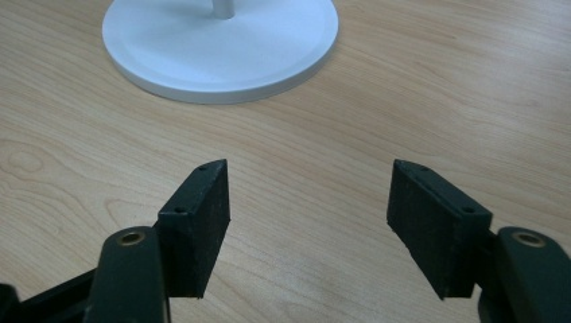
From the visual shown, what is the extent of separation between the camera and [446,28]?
0.287 meters

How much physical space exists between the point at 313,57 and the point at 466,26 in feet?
0.580

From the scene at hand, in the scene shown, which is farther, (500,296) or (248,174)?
(248,174)

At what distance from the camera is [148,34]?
24.7 centimetres

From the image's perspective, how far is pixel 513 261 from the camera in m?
0.058

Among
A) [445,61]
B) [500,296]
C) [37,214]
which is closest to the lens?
[500,296]

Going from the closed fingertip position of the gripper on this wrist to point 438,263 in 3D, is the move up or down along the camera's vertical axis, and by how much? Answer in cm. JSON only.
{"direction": "down", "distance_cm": 2.0}

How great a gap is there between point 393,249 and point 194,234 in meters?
0.129

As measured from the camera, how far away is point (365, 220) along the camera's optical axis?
0.172 meters

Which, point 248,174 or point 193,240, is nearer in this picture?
point 193,240

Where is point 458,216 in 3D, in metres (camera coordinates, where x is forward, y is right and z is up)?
(0.069, 0.041, -0.013)

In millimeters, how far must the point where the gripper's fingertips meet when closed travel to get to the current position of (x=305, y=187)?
71

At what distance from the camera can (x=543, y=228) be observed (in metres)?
0.174

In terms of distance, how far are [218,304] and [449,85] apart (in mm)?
236

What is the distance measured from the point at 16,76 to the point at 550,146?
0.403 meters

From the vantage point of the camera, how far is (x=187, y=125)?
0.206 m

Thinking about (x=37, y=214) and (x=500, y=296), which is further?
(x=37, y=214)

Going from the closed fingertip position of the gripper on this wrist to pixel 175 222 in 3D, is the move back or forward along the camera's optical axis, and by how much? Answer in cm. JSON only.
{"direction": "back", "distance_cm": 4.6}

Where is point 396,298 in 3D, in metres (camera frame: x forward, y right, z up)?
(0.149, 0.057, -0.070)

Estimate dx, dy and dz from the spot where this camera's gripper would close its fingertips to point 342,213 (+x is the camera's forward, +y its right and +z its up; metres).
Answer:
(0.061, 0.025, -0.024)

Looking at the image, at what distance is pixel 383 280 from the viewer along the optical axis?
153mm

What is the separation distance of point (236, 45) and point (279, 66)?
0.146 ft

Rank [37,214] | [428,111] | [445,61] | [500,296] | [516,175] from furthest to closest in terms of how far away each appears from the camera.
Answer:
[445,61]
[428,111]
[516,175]
[37,214]
[500,296]

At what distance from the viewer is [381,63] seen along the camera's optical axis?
0.252 metres

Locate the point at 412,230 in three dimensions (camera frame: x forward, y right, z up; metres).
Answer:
(0.088, 0.039, -0.021)

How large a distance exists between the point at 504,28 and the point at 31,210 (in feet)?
1.372

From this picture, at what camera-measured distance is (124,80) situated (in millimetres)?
228
